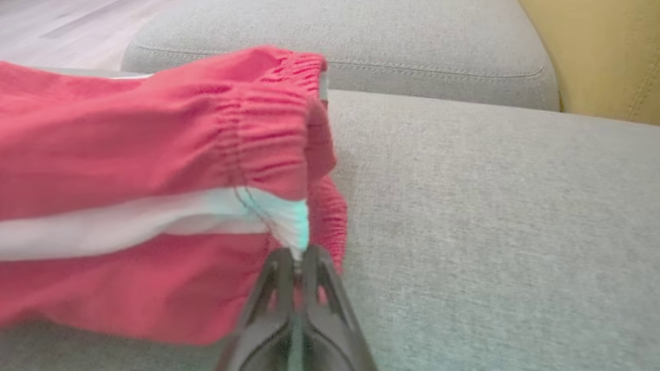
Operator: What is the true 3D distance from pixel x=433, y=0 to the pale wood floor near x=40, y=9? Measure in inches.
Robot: Estimated: 81.7 in.
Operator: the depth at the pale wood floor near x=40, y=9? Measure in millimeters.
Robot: Roughly 1940 mm from the viewpoint.
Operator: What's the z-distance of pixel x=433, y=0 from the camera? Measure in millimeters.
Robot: I'd say 611 mm.
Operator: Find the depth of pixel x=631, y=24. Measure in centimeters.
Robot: Around 43.6 cm.
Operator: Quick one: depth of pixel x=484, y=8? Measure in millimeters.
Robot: 619 mm from the camera.
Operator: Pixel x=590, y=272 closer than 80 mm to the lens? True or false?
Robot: False.
